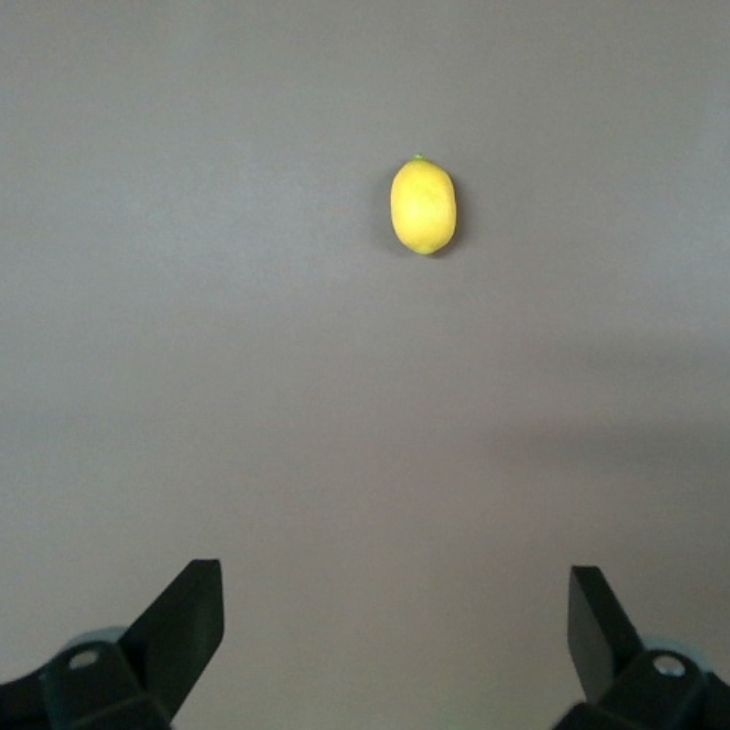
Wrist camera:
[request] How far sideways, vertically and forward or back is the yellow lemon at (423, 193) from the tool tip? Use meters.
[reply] right by 0.001 / up by 0.189 / forward by 0.384
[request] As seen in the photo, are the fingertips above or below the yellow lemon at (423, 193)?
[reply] below
